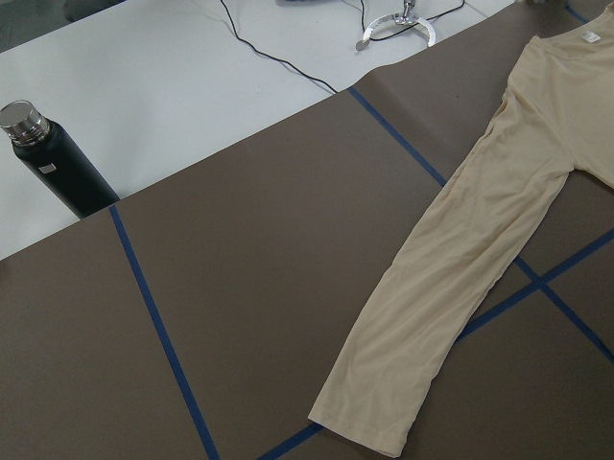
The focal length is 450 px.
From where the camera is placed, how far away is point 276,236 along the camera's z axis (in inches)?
22.79

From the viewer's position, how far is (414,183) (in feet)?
1.96

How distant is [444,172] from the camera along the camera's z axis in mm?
603

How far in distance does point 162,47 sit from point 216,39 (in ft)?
0.40

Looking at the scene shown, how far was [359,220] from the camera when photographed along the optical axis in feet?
1.90

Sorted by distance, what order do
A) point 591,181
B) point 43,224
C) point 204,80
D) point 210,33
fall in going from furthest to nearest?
point 210,33
point 204,80
point 43,224
point 591,181

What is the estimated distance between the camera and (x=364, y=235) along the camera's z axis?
56.6 cm

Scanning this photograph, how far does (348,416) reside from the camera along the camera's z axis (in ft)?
1.50

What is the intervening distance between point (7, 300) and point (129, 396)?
22.6 centimetres

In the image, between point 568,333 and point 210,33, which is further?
point 210,33

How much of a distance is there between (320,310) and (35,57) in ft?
3.11

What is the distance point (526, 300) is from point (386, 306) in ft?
0.51

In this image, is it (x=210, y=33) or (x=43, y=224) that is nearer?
(x=43, y=224)

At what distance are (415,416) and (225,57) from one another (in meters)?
0.80

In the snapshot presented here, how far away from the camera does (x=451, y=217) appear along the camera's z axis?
562mm

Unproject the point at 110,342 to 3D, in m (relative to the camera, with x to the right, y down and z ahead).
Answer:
(-0.233, 0.130, 0.528)

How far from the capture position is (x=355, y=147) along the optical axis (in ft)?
2.10

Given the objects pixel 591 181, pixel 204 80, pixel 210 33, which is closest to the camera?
pixel 591 181

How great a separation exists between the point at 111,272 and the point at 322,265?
10.77 inches

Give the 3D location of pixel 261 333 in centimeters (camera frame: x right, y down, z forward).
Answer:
(-5.3, 11.7, 51.4)

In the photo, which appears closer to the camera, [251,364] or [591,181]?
[251,364]

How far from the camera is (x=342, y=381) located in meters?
0.48

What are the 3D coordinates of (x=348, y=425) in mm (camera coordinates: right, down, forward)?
(42, 197, 453)
